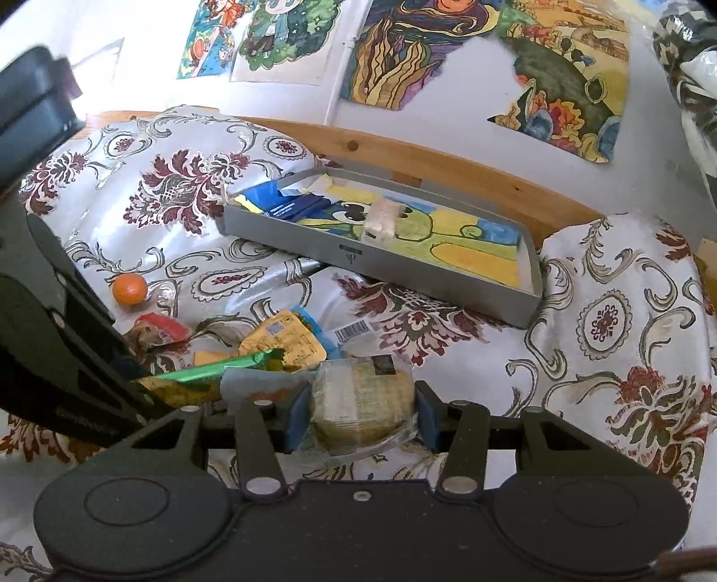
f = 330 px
Depth to the grey tray at x=381, y=259, please. Use inches.
Answer:
It's roughly 12.1 inches from the lens.
Please tell me the depth of the orange round fruit at x=130, y=288 as seen from the camera. Use inches.
Answer:
The camera is 10.3 inches from the orange round fruit at x=130, y=288.
Can you tell if the floral cloth at x=605, y=322 is more than 20 inches away from the camera? (yes/no)
Answer:
No
How far away from the viewer does the red packet at x=157, y=331 sit? Use inches.
Answer:
Depth: 9.6 inches.
